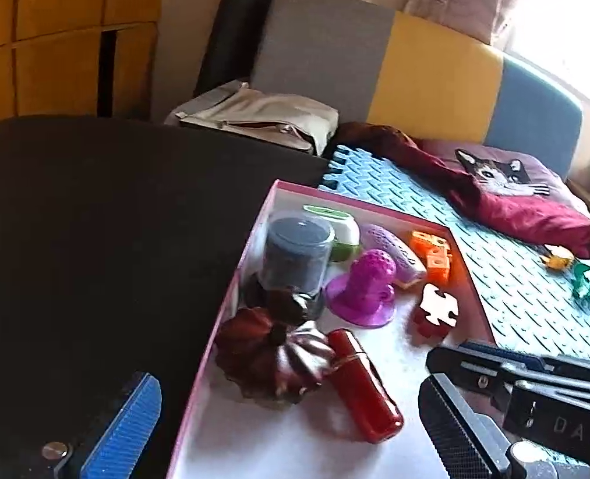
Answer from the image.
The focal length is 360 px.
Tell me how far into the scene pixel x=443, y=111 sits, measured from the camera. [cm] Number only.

97.9

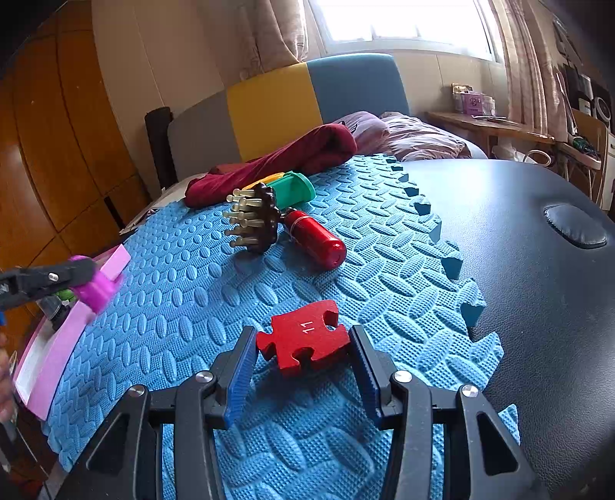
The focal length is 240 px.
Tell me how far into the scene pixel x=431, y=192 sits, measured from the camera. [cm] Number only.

27.1

